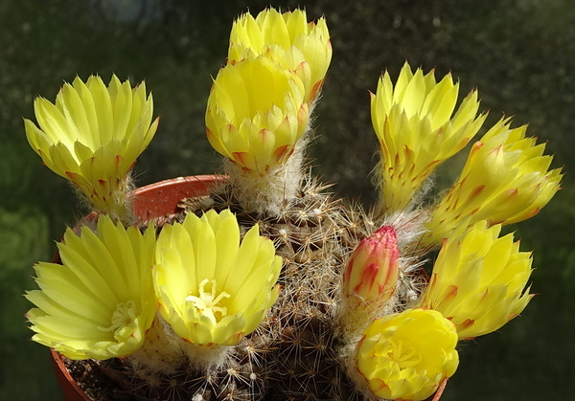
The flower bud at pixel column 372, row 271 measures 14 millimetres across.
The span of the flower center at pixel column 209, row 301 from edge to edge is 11 millimetres.
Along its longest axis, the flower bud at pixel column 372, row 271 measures 25 millimetres.
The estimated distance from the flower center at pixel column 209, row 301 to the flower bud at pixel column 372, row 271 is 45 millimetres.
